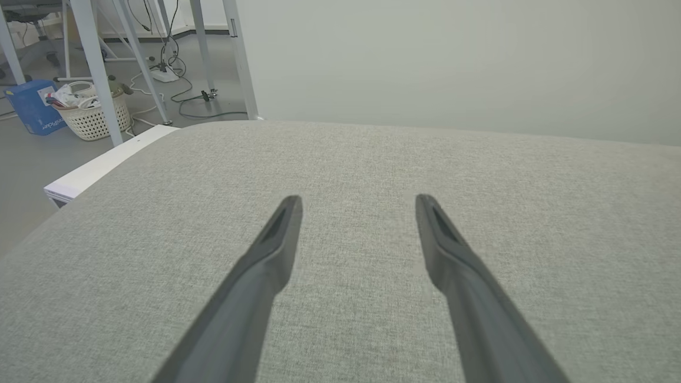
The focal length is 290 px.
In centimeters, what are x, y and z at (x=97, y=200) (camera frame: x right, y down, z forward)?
(-24.8, 0.9, 29.0)

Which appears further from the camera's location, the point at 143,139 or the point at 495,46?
the point at 143,139

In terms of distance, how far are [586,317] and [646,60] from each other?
55.9cm

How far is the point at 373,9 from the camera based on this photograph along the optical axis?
1.648ft

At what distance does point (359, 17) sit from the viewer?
51.5cm

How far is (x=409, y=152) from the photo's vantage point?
0.325 m

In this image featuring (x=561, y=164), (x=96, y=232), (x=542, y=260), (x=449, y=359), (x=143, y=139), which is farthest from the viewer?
(x=143, y=139)

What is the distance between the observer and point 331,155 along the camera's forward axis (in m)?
0.323

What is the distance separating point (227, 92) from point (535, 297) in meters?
1.665

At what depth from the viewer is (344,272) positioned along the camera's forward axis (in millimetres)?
201

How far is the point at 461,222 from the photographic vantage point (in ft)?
0.760

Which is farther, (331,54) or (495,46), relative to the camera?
(331,54)

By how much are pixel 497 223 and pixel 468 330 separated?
7.63 inches

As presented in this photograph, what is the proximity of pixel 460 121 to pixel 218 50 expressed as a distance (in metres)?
2.299

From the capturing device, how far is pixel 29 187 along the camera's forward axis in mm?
921

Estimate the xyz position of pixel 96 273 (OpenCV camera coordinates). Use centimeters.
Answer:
(-18.2, 6.1, 21.2)

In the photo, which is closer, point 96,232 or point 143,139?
point 96,232

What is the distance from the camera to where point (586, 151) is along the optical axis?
13.14 inches

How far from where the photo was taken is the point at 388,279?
0.196m

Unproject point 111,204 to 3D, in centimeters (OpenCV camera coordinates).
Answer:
(-22.2, 1.3, 27.8)

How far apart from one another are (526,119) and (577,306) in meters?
0.494

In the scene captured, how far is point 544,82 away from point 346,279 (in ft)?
1.819

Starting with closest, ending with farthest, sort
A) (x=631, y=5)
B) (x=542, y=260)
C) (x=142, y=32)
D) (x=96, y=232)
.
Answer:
(x=542, y=260), (x=96, y=232), (x=631, y=5), (x=142, y=32)
